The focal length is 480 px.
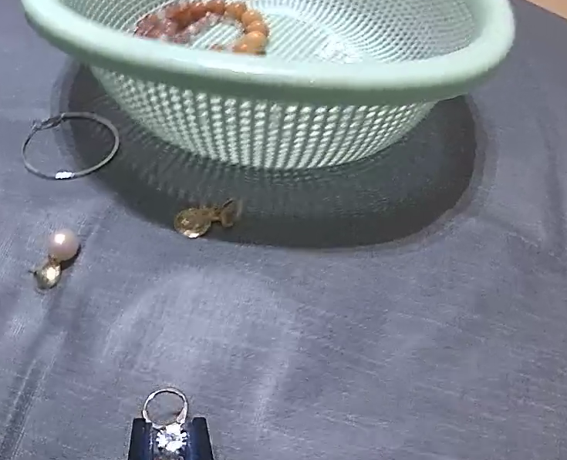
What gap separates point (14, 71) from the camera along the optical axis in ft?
0.689

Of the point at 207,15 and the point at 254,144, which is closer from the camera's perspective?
the point at 254,144

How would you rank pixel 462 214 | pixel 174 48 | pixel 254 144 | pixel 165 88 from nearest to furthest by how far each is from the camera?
1. pixel 174 48
2. pixel 165 88
3. pixel 254 144
4. pixel 462 214

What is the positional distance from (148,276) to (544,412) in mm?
145

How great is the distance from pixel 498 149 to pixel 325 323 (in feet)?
0.438

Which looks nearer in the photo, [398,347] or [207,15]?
[398,347]

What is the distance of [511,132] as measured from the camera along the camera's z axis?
0.727 feet

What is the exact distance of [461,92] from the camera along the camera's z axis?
0.425ft

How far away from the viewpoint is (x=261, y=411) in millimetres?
128

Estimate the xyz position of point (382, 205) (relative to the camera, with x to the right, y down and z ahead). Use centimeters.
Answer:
(3.8, -1.0, 17.8)

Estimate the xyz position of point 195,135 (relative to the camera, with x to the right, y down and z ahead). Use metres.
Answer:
(-0.029, -0.034, 0.162)

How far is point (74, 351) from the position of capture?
0.130 m

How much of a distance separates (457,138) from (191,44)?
0.441 feet

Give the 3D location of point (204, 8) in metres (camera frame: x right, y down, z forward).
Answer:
(-0.036, -0.124, 0.239)

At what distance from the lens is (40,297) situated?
0.139 m

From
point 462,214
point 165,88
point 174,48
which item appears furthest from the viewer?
point 462,214

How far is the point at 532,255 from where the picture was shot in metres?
0.176

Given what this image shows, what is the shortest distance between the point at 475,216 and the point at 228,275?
0.343 ft

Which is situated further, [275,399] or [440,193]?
[440,193]

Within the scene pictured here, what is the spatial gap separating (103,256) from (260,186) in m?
0.063

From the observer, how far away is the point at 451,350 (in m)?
0.147

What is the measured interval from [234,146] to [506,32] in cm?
11.0

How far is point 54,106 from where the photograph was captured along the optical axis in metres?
0.194
